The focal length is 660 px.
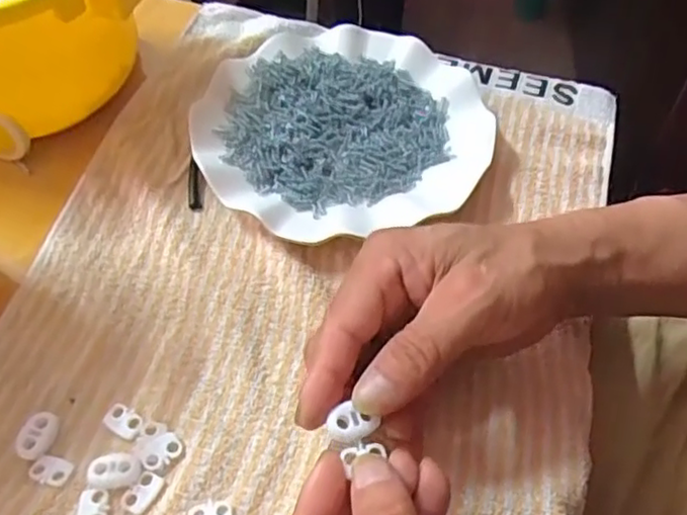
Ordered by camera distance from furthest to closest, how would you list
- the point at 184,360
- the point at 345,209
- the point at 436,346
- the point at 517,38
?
the point at 517,38 > the point at 345,209 > the point at 184,360 > the point at 436,346

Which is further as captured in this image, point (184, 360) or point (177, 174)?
point (177, 174)

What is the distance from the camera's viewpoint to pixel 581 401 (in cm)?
32.7

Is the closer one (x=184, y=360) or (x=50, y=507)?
(x=50, y=507)

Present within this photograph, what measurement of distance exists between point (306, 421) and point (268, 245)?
0.137 m

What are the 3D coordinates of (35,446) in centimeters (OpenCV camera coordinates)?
(-14.0, 8.6, 30.9)

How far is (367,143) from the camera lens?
1.372 feet

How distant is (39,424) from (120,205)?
0.137m

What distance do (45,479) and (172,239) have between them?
0.139 meters

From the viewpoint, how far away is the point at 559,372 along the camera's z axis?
33.5 cm

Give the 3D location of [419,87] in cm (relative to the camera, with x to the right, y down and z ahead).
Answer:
(5.2, -11.5, 44.4)

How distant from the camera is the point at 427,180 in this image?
15.79 inches

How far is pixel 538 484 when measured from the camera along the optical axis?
0.298 metres

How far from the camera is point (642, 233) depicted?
29.9cm

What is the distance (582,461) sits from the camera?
1.005 ft

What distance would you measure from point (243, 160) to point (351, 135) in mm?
71

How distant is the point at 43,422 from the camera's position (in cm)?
31.5

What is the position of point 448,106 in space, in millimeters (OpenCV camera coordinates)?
(69, -99, 430)

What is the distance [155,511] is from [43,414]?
73mm

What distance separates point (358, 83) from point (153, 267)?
0.183 metres

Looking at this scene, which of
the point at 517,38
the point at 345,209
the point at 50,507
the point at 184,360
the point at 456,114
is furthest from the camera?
the point at 517,38

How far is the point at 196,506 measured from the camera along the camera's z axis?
29.3 centimetres

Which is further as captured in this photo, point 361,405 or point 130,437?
point 130,437
